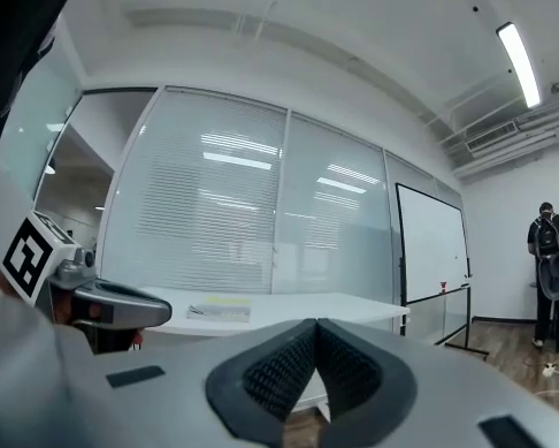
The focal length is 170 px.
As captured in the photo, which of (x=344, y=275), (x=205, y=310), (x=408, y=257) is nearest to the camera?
(x=205, y=310)

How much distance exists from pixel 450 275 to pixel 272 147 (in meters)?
1.86

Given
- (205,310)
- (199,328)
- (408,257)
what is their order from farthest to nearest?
(408,257) > (205,310) > (199,328)

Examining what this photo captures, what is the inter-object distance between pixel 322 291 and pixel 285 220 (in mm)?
553

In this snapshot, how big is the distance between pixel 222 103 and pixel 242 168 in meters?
0.64

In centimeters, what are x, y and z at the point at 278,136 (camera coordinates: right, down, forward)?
(-2.1, -68.9, 131.4)

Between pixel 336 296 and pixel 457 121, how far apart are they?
330.9cm

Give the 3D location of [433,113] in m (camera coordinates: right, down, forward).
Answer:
(2.327, -1.844, 1.842)

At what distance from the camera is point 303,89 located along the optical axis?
60.11 inches

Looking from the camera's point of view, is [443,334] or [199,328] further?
[443,334]

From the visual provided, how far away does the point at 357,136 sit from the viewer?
150.6 cm

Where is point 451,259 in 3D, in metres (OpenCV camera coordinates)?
(1.520, 0.310, 1.070)

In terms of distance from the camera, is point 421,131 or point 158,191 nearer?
point 158,191

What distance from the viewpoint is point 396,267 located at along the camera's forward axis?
4.285 ft

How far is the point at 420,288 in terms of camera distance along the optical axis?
36.07 inches

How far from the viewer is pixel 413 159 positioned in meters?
1.74

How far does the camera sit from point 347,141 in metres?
1.50

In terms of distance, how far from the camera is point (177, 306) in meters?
0.59

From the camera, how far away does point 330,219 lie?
1256 mm

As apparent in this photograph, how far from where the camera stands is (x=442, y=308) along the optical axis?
1.38 meters

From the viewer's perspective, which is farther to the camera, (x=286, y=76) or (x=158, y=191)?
(x=286, y=76)

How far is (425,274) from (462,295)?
5.808 ft

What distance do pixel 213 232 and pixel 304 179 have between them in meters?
0.73
